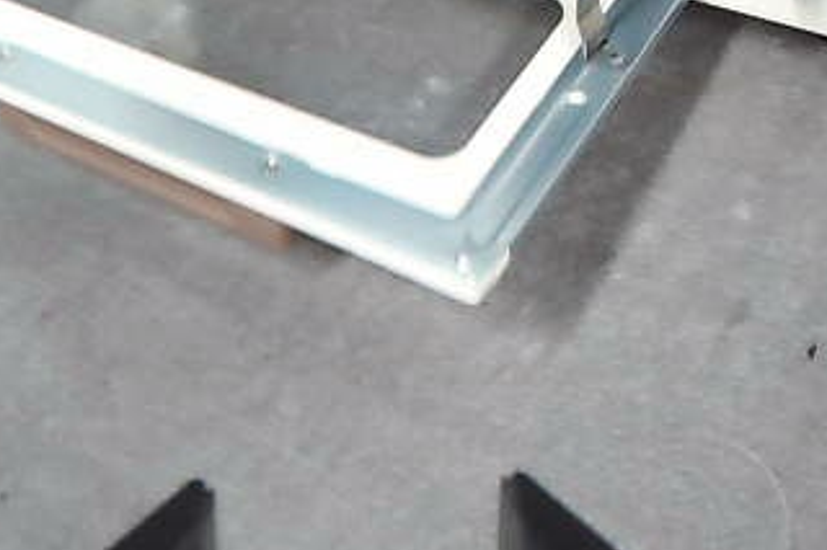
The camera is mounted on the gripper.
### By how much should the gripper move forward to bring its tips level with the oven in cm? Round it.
37 centimetres

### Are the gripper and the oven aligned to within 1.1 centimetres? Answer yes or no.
no

